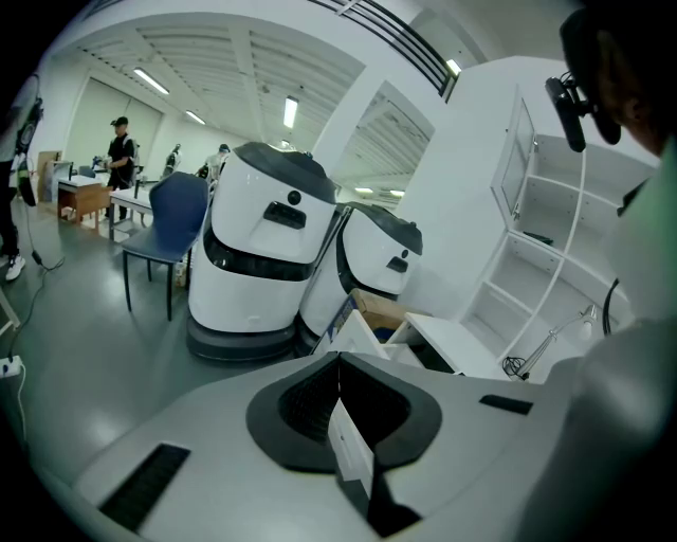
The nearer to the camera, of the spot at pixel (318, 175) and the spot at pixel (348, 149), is the spot at pixel (318, 175).
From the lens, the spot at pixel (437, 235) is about 105.5 cm away.
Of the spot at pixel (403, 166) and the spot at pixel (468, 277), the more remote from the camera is the spot at pixel (403, 166).
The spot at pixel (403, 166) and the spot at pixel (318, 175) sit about 322.4 cm from each other.
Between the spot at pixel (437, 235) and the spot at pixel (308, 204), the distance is 98.2 cm.
